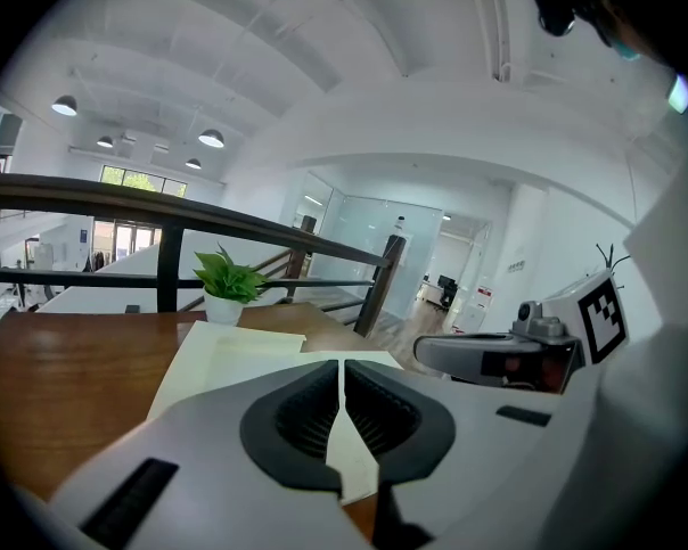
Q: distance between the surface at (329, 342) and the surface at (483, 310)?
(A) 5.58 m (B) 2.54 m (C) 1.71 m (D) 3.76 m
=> (B) 2.54 m
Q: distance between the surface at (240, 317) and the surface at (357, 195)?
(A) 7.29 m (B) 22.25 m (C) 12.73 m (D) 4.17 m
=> (D) 4.17 m
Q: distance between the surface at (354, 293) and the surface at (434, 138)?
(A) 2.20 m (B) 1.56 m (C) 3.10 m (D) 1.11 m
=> (C) 3.10 m
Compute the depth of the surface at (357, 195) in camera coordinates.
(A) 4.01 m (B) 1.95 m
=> (A) 4.01 m
